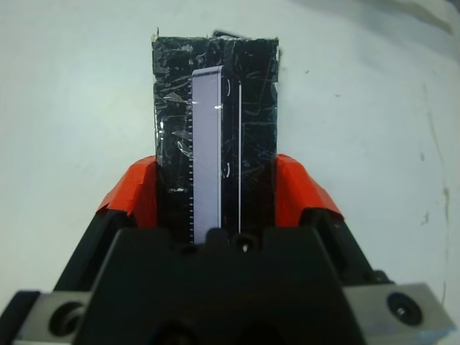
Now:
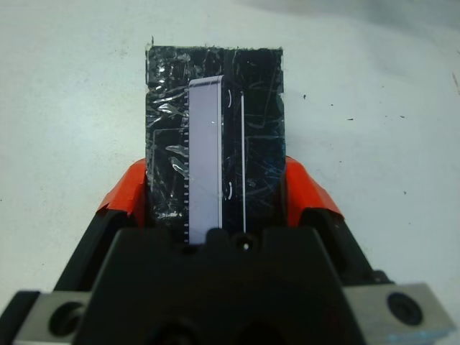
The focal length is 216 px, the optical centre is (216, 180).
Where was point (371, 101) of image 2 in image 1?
[344, 84]
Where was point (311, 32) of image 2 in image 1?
[310, 31]
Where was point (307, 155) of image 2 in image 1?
[290, 108]
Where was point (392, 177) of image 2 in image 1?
[348, 136]
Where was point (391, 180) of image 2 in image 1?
[346, 137]
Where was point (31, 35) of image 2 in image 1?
out of view
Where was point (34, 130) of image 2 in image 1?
[104, 50]
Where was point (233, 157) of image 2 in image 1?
moved
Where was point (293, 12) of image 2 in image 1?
[299, 15]
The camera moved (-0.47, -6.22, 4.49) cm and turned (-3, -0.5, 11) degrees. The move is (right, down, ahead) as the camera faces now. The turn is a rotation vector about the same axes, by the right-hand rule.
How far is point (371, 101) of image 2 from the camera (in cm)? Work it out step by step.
Same point in image 1: (344, 84)
Lens distortion: small
Corrected for the turn = (344, 84) rotated by (3, 0.5, -11) degrees = (328, 46)
Disparity in y = 46 - 101 = -55 px
Pixels from centre = 46 - 180 = -134 px
Depth = (focal length * move down - pixels from centre * move ahead) / disparity = (216 * (-6.22) - (-134) * 4.49) / (-55) = (-1343.52 - (-601.66)) / (-55) = -741.86 / (-55) = 13.5 cm
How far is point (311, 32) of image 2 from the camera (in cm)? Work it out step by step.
Same point in image 1: (310, 31)
Lens distortion: small
Corrected for the turn = (310, 31) rotated by (3, 0.5, -11) degrees = (283, -3)
Disparity in y = -3 - 32 = -35 px
Pixels from centre = -3 - 180 = -183 px
Depth = (focal length * move down - pixels from centre * move ahead) / disparity = (216 * (-6.22) - (-183) * 4.49) / (-35) = (-1343.52 - (-821.67)) / (-35) = -521.85 / (-35) = 14.9 cm
